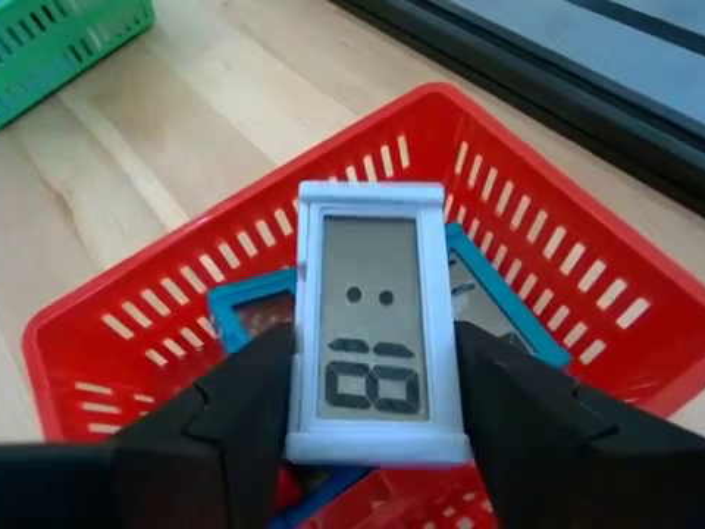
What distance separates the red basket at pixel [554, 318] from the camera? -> around 15.9 centimeters
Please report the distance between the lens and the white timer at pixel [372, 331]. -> around 10.2 centimeters
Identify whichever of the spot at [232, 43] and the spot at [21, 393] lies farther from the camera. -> the spot at [232, 43]
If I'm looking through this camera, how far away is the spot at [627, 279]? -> around 12.5 centimeters
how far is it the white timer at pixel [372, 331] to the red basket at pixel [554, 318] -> around 8.4 centimeters
